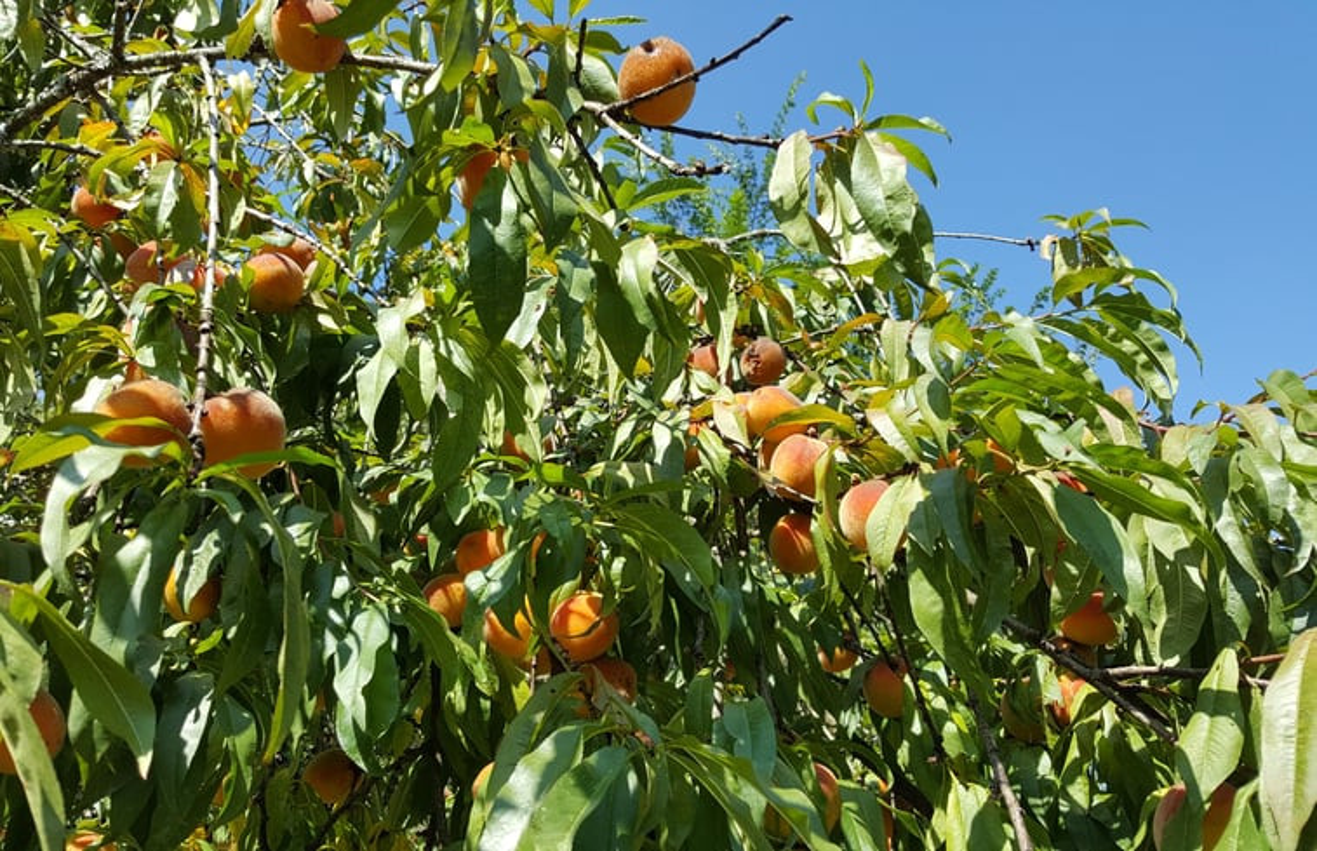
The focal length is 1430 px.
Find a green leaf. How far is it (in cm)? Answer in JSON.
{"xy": [96, 677], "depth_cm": 76.6}
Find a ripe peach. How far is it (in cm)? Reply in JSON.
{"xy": [147, 406], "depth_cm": 98.7}
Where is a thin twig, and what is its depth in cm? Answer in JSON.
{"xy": [209, 274], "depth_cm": 107.8}
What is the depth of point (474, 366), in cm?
117.2
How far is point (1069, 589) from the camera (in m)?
1.12
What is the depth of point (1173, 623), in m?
1.07
